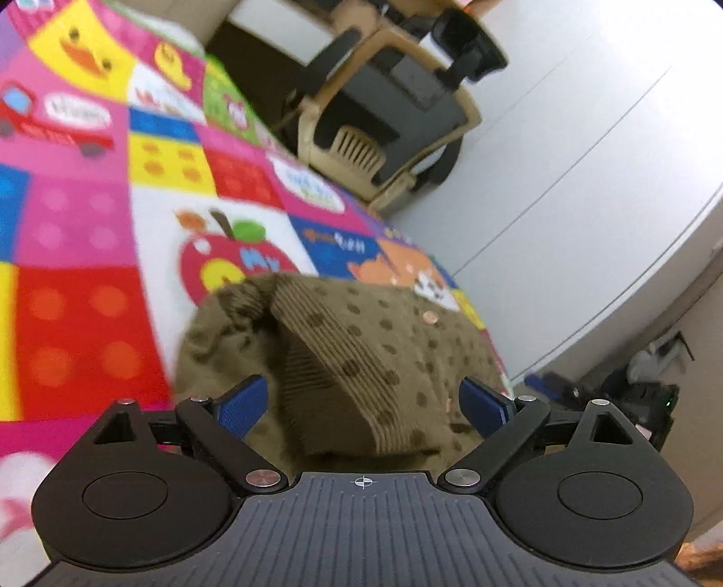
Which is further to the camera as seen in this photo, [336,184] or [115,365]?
[336,184]

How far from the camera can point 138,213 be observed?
221mm

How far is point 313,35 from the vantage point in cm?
94.4

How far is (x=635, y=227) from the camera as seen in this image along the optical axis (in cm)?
62.2

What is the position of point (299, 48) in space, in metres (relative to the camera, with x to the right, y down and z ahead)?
(-0.244, -0.916, 0.970)

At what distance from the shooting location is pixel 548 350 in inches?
29.09

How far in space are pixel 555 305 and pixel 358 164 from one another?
2.382 feet

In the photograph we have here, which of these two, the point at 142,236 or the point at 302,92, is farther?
the point at 302,92

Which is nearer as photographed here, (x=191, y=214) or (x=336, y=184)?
(x=191, y=214)

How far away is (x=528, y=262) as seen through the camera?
0.84 metres

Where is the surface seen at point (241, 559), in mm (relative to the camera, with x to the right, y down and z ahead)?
(-19, 39, 37)

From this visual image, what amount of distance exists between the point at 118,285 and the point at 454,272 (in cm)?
94.8

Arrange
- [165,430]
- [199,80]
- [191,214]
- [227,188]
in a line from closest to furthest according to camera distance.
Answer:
[165,430] → [191,214] → [227,188] → [199,80]

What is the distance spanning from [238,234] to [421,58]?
0.80 metres

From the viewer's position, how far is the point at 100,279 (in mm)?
165

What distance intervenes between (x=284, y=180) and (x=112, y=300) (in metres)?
0.32

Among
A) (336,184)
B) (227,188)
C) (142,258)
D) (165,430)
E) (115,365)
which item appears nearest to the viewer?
(165,430)

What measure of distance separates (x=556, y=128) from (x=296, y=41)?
94.3 cm

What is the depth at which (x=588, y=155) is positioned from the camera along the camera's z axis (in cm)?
75.0

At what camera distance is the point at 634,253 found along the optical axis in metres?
0.62

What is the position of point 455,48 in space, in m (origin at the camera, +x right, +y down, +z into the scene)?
(0.255, -0.716, 0.751)

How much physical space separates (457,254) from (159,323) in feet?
3.11

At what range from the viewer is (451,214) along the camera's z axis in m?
1.08
